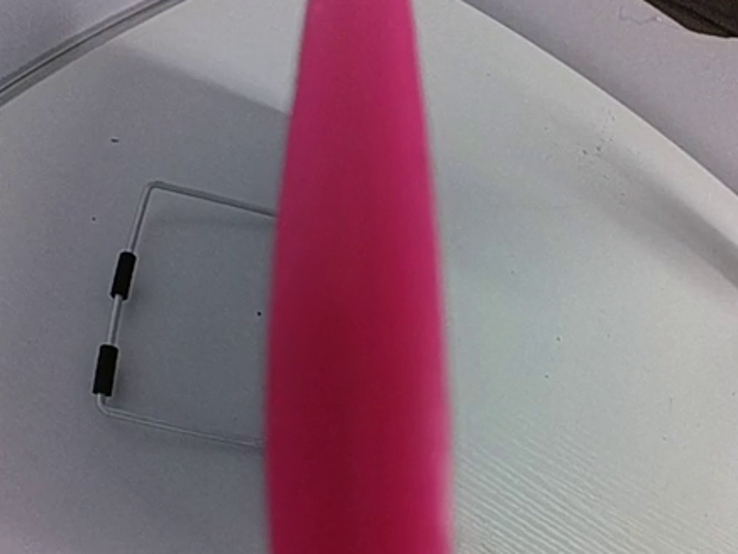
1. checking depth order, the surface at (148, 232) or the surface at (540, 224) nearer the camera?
the surface at (148, 232)
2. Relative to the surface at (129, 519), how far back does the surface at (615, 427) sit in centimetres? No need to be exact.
12 centimetres behind.
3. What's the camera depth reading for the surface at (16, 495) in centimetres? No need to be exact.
About 24 centimetres from the camera.
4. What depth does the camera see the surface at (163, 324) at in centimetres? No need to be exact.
Somewhere near 32 centimetres.
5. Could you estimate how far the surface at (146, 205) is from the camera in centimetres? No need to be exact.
36 centimetres.
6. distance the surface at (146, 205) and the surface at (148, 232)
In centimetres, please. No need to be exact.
Around 2 centimetres.
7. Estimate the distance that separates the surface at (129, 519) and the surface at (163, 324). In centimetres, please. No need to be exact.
approx 11 centimetres
